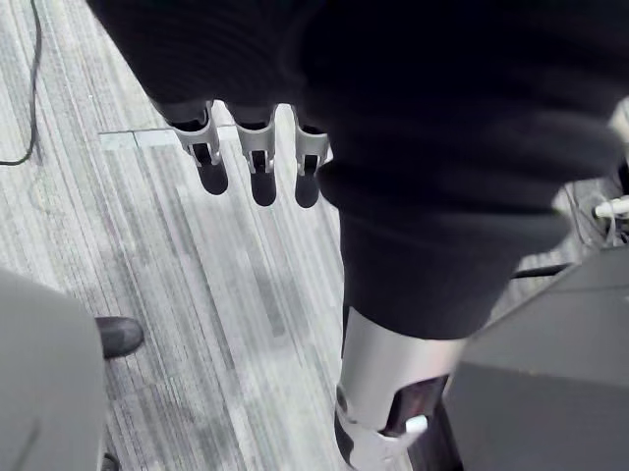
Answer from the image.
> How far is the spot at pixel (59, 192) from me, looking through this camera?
Roughly 505 millimeters.
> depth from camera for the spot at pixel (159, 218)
Roughly 574 millimeters.
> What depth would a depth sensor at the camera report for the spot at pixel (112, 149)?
Roughly 554 millimeters.
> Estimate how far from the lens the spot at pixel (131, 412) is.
Roughly 503 millimeters.
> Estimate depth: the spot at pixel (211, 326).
Roughly 589 millimeters.
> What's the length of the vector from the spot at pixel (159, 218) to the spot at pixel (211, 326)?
Roughly 235 millimeters.
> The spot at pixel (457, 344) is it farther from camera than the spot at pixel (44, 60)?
No.
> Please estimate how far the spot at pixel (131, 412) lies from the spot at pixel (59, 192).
Roughly 396 millimeters.
